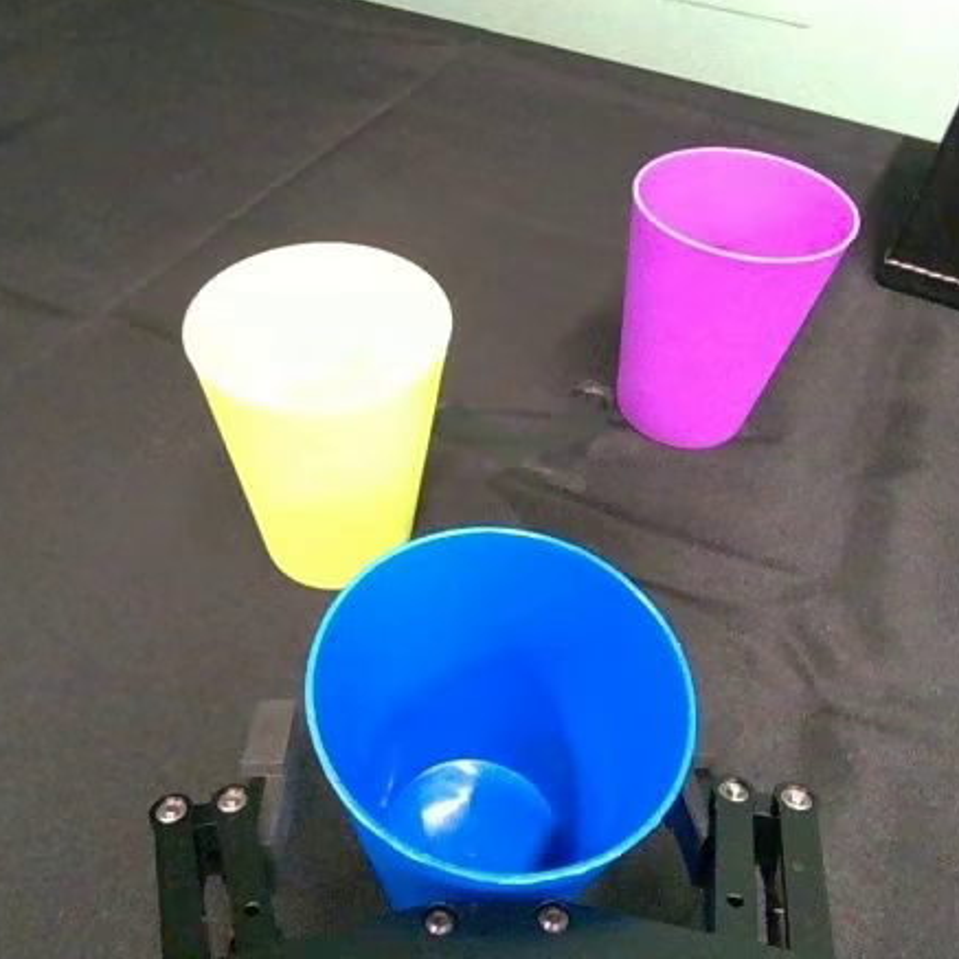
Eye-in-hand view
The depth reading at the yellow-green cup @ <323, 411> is 185 mm.
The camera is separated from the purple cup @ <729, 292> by 236 mm.
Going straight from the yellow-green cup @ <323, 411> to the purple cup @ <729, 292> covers 122 mm.
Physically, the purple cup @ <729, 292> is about 94 mm in length.
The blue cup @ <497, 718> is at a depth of 187 mm.
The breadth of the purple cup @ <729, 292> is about 57 mm.
